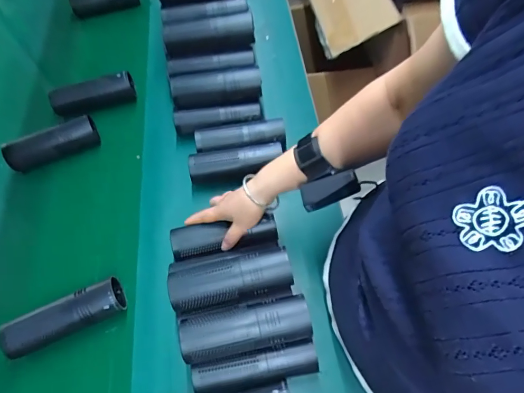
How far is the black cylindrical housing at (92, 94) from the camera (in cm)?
76.7
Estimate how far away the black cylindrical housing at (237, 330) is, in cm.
48.1
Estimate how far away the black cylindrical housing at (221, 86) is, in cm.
68.9
